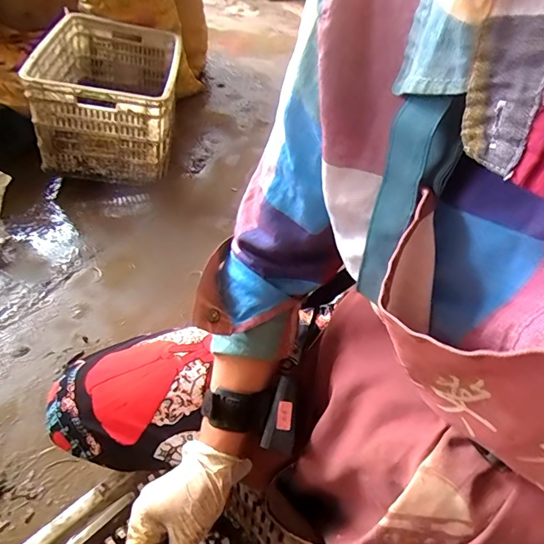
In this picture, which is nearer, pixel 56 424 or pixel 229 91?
pixel 56 424

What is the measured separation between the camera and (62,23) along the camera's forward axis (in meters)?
1.224

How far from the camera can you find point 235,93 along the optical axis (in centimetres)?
185.3

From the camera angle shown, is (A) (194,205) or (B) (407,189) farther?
(A) (194,205)

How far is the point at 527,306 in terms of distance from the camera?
18.2 cm

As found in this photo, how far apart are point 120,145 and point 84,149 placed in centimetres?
11.1

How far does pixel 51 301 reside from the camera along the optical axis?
3.257 feet

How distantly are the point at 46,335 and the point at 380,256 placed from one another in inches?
35.12

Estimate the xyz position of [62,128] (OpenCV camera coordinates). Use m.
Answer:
(-0.574, -0.392, 1.164)

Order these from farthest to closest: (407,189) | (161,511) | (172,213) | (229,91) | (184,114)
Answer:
(229,91) > (184,114) > (172,213) > (161,511) > (407,189)

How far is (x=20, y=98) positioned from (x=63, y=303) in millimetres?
867

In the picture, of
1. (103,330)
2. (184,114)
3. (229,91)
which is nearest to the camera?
(103,330)

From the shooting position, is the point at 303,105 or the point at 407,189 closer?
the point at 407,189

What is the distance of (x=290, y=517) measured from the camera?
0.406 meters

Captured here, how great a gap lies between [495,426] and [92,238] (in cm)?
115.3

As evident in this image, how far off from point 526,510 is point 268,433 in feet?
0.653

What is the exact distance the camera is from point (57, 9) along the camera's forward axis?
138.6 centimetres

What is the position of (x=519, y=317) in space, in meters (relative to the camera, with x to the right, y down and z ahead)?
(0.106, 0.020, 0.181)

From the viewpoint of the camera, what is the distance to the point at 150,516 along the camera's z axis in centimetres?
35.2

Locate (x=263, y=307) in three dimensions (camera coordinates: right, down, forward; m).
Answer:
(-0.007, 0.032, 0.376)

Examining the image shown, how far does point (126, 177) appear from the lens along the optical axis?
4.302ft

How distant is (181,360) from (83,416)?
119mm

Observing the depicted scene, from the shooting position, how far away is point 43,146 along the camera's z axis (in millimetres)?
1216
